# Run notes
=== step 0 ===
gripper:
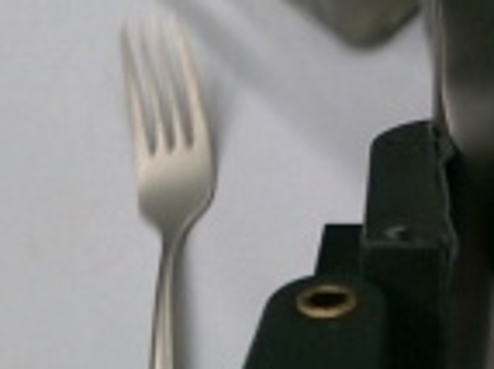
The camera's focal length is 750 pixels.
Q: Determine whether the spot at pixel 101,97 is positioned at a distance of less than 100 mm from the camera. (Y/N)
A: N
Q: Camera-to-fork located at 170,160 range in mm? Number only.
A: 235
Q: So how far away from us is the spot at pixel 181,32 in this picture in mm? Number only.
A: 262
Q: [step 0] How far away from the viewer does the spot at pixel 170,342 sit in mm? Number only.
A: 205
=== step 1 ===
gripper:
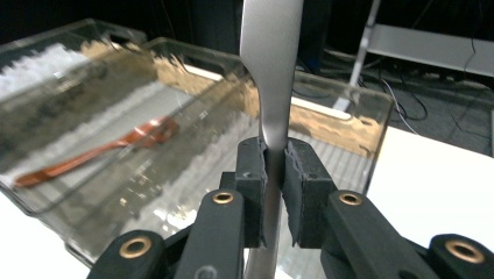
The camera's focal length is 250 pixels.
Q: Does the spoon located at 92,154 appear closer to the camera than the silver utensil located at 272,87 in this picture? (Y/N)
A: N
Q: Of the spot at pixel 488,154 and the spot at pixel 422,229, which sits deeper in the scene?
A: spot at pixel 488,154
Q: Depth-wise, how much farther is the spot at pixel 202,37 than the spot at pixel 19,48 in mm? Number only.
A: 1046
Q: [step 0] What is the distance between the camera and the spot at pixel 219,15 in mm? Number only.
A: 261
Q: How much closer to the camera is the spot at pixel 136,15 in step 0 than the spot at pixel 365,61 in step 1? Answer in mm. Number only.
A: 1575
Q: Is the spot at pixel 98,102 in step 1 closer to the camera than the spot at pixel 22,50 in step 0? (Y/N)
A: N
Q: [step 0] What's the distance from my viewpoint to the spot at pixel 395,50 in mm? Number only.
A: 231
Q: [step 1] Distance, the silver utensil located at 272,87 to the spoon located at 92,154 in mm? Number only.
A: 293
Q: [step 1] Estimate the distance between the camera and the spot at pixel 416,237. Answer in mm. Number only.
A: 225
